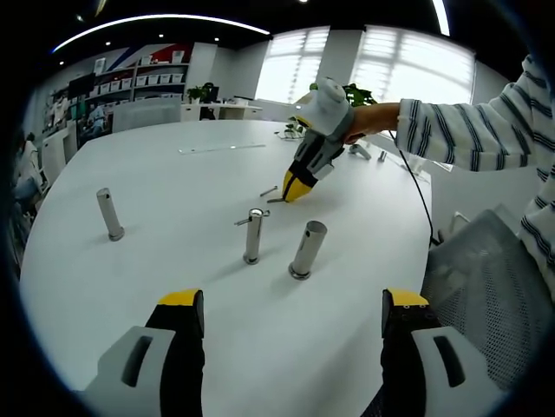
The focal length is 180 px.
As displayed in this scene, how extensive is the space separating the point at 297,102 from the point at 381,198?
1.132 ft

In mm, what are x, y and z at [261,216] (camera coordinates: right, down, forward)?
(-25, 4, 164)

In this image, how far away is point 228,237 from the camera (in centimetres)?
21.7

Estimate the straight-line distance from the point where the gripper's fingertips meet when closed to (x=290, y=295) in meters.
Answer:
0.060

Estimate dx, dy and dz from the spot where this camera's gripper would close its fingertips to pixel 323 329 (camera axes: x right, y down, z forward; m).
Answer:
(0.028, 0.050, 0.029)

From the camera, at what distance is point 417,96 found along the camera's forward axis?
1.587m

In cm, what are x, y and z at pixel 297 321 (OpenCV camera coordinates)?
(0.7, 10.0, 14.8)

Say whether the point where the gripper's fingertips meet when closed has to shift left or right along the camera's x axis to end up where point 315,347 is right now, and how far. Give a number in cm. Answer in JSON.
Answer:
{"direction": "right", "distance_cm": 1.9}

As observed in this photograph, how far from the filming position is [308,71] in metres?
2.552

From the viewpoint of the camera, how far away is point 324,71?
2.294 meters

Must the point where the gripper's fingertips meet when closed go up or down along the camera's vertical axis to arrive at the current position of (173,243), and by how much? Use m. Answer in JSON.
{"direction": "up", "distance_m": 0.022}

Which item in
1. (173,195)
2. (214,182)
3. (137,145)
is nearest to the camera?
(173,195)

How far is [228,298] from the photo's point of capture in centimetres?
15.2

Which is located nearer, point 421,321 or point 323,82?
point 421,321

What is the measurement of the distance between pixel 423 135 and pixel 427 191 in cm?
73.5

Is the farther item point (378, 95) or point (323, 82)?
point (378, 95)

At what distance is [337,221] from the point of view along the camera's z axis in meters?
0.302

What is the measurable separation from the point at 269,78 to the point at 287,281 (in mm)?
4176

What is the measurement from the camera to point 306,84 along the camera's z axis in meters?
2.669

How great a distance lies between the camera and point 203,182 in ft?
1.023

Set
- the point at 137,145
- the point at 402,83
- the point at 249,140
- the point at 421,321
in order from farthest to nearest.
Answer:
1. the point at 402,83
2. the point at 249,140
3. the point at 137,145
4. the point at 421,321

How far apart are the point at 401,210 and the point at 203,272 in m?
0.464

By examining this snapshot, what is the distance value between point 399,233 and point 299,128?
61.0 centimetres

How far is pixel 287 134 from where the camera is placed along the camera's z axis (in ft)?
2.602

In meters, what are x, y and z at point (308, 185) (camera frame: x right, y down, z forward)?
(0.030, -0.043, 0.290)

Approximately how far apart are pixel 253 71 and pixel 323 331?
478.0 cm

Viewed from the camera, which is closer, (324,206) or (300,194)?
(300,194)
